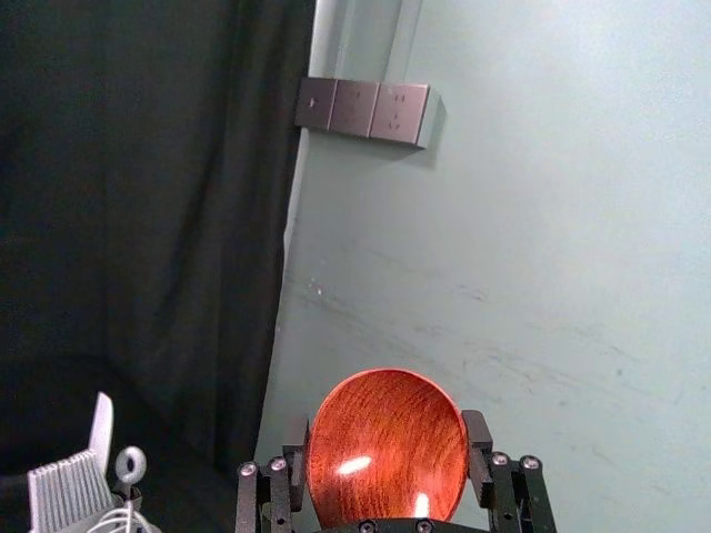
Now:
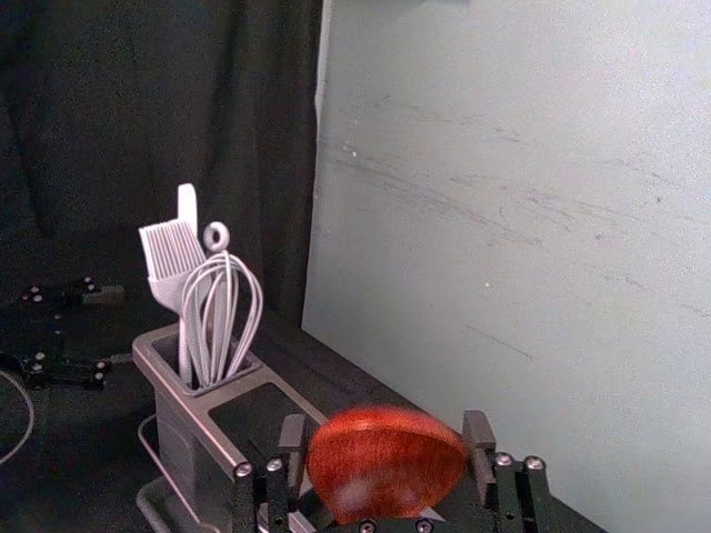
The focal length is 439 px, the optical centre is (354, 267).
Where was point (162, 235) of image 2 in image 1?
[58, 478]
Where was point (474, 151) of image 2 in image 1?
[438, 304]
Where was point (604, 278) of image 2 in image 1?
[571, 447]
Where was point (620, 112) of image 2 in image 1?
[576, 283]
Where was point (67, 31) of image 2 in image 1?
[37, 169]
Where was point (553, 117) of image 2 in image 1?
[513, 280]
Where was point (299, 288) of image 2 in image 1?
[253, 424]
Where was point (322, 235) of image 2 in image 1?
[282, 370]
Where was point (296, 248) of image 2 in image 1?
[253, 382]
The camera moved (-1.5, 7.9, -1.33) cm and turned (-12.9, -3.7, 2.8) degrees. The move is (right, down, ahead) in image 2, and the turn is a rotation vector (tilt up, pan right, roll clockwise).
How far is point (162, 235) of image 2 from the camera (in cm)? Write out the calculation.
Match in image 1: (58, 478)
Lens distortion: small
Corrected for the turn = (58, 478) rotated by (12.9, 3.7, -2.8) degrees = (125, 373)
Shift in y = 373 − 235 = 138 px
Pixels from centre = 373 − 267 = 106 px
Depth = (focal length × move down − pixels from centre × move ahead) ÷ shift = (439 × 7.9 − 106 × (-1.33)) ÷ 138 = (3468.1 − (-140.98)) ÷ 138 = 3609.08 ÷ 138 = 26.2 cm
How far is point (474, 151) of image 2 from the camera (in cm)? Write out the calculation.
Match in image 1: (438, 304)
Lens distortion: small
Corrected for the turn = (438, 304) rotated by (12.9, 3.7, -2.8) degrees = (468, 199)
Shift in y = 199 − 151 = 48 px
Pixels from centre = 199 − 267 = -68 px
Depth = (focal length × move down − pixels from centre × move ahead) ÷ shift = (439 × 7.9 − (-68) × (-1.33)) ÷ 48 = (3468.1 − 90.44) ÷ 48 = 3377.66 ÷ 48 = 70.4 cm
